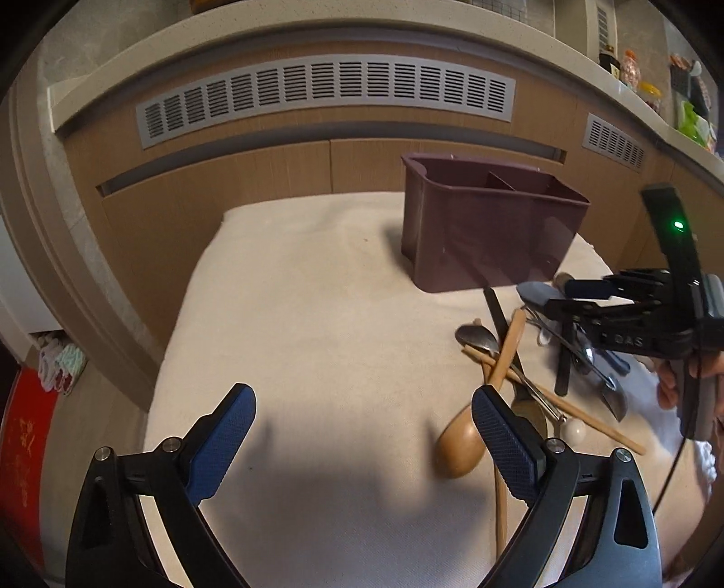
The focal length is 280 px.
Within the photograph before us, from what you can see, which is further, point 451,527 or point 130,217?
point 130,217

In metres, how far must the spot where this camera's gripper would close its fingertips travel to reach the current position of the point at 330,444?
0.061

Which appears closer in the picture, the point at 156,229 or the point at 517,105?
the point at 517,105

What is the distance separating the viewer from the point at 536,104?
0.308 m

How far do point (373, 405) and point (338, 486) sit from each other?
0.059m

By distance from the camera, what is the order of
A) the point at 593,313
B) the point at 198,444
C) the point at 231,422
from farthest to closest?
the point at 593,313 → the point at 231,422 → the point at 198,444

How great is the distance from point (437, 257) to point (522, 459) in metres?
0.183

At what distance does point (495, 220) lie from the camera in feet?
0.655

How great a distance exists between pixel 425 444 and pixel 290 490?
8.8 cm

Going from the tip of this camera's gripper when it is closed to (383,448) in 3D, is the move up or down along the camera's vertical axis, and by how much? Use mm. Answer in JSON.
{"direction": "down", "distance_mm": 53}

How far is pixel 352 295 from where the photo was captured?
0.818ft

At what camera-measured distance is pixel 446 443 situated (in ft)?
0.485

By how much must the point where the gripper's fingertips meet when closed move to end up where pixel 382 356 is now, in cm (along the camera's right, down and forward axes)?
(1.4, 0.3, 7.4)

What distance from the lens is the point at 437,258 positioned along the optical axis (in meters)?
0.225

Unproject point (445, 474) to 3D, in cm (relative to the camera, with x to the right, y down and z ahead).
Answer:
(5.0, 10.2, 14.2)

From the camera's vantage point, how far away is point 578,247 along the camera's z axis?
31.1 centimetres

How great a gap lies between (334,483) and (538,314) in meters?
0.232

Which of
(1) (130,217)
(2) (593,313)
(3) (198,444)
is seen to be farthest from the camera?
(1) (130,217)

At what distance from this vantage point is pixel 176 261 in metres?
0.446

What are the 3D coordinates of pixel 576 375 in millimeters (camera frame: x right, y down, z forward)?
(184, 60, 183)

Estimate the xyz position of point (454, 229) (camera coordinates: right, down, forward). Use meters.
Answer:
(0.071, -0.059, 0.203)

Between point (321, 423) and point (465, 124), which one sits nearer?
point (321, 423)

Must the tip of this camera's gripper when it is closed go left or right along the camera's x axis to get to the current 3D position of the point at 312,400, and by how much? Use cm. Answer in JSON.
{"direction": "left", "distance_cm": 3.4}

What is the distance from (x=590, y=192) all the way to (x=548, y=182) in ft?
1.195

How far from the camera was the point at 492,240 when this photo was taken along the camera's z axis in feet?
0.704

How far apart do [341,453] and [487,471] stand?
0.093 m

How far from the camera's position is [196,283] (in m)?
0.266
